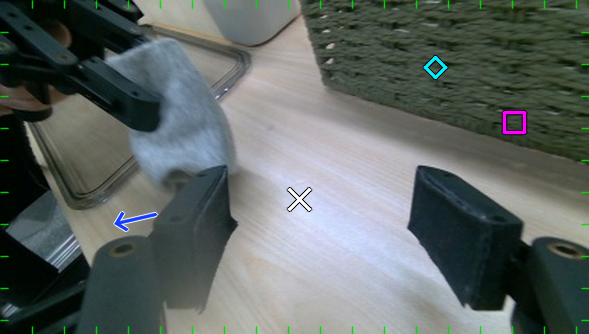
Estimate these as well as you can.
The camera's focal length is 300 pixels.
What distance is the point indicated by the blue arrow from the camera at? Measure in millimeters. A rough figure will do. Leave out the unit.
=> 217
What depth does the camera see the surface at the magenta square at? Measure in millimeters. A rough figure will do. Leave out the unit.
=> 144
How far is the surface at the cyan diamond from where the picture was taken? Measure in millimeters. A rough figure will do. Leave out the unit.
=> 153
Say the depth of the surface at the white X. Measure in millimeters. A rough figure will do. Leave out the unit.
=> 177
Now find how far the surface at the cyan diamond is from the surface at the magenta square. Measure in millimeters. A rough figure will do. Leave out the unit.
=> 46
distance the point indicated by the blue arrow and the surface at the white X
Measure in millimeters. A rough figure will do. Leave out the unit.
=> 140
